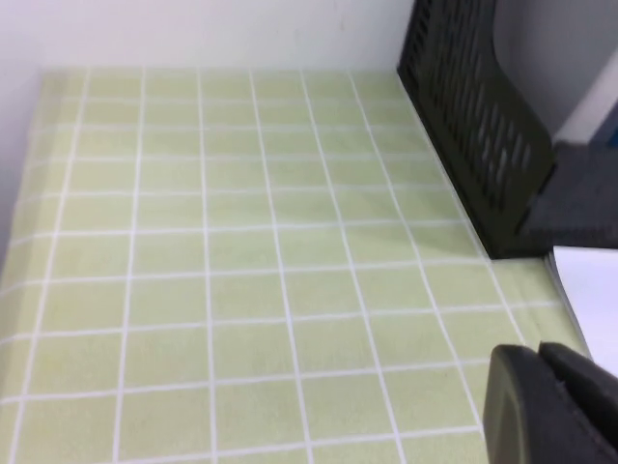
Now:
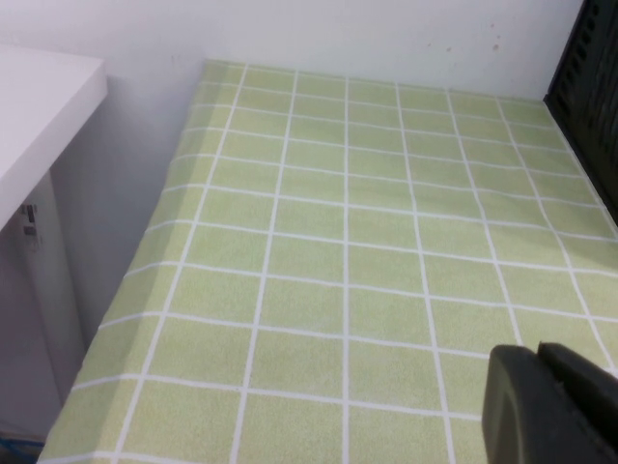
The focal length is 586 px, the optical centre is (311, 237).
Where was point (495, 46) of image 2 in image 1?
[341, 24]
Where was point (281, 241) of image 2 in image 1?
[140, 286]
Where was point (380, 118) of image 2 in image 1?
[236, 117]
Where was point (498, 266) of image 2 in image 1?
[354, 271]
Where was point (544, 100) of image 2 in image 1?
[395, 68]
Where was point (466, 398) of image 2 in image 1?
[327, 423]
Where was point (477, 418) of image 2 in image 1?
[337, 441]
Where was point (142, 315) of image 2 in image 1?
[1, 403]
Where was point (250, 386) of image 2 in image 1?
[120, 459]
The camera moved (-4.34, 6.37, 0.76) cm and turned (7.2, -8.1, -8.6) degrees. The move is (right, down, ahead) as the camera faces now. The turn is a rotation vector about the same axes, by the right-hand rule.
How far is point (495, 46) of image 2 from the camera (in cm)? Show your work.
In image 1: (341, 24)
Lens distortion: small
Corrected for the turn = (341, 24) rotated by (-7.2, 8.1, 8.6) degrees = (448, 113)
Parallax in y = 113 - 46 = 67 px
Pixels from centre = 113 - 237 = -124 px
Depth = (focal length * move down - pixels from centre * move ahead) / parallax = (586 * 6.37 - (-124) * 0.76) / 67 = (3732.82 - (-94.24)) / 67 = 3827.06 / 67 = 57.1 cm
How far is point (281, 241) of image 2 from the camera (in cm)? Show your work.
In image 1: (140, 286)
Lens distortion: small
Corrected for the turn = (140, 286) rotated by (-7.2, 8.1, 8.6) degrees = (214, 339)
Parallax in y = 339 - 241 = 98 px
Pixels from centre = 339 - 237 = 102 px
Depth = (focal length * move down - pixels from centre * move ahead) / parallax = (586 * 6.37 - 102 * 0.76) / 98 = (3732.82 - 77.52) / 98 = 3655.3 / 98 = 37.3 cm
